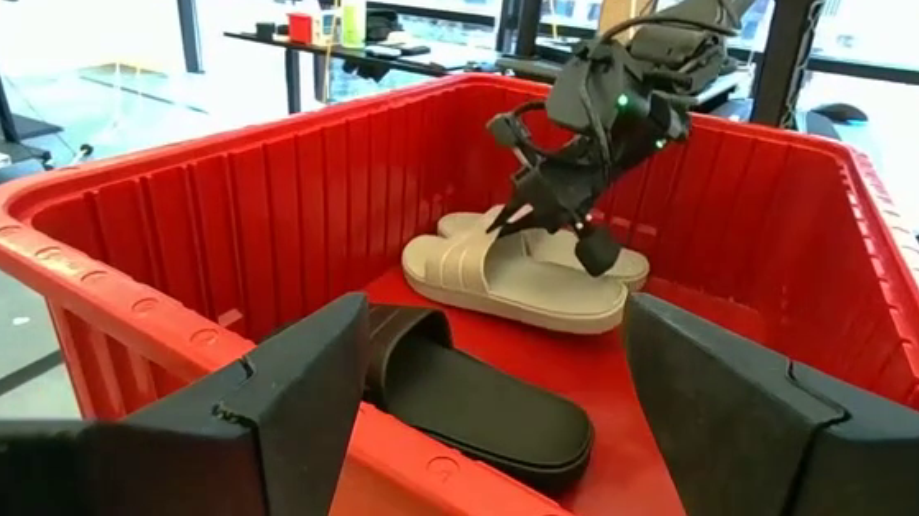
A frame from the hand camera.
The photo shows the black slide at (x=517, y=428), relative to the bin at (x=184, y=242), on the right.
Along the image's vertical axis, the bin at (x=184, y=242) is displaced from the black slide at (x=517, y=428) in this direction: up.
